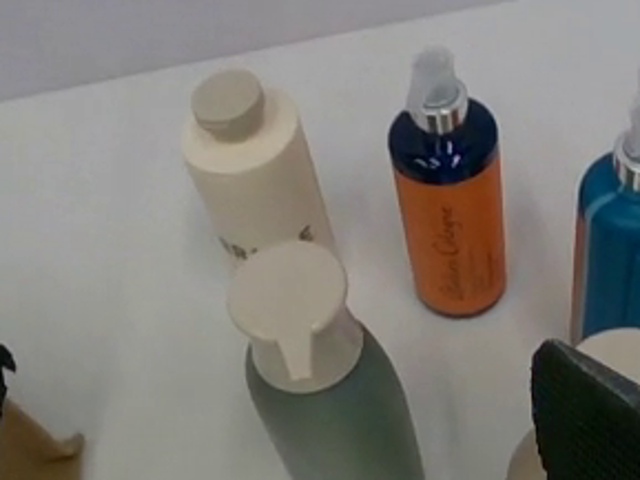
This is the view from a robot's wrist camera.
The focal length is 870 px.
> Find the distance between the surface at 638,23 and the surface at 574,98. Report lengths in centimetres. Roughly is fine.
9 centimetres
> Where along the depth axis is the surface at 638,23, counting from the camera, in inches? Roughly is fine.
26 inches
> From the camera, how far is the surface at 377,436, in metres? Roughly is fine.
0.38 metres
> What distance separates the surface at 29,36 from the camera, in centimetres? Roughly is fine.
70 centimetres
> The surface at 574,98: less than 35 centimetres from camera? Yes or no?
no
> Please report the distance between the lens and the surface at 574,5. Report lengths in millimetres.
688 millimetres
